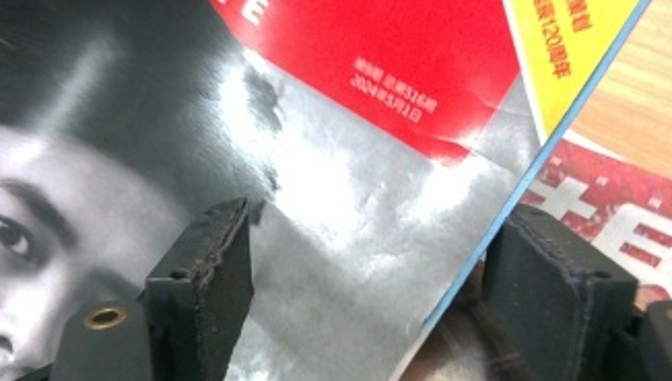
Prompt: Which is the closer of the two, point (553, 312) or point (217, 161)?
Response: point (553, 312)

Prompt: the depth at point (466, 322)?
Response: 11.3 centimeters

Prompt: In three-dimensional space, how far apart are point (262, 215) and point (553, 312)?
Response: 7.3 centimeters

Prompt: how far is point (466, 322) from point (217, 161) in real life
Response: 7.8 centimeters

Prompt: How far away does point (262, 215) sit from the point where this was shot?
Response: 11.9 centimeters

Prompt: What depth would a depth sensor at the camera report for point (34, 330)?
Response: 12.3 centimeters

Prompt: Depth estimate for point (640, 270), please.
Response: 11.2 centimeters

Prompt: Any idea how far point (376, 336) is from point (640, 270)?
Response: 6.8 centimeters

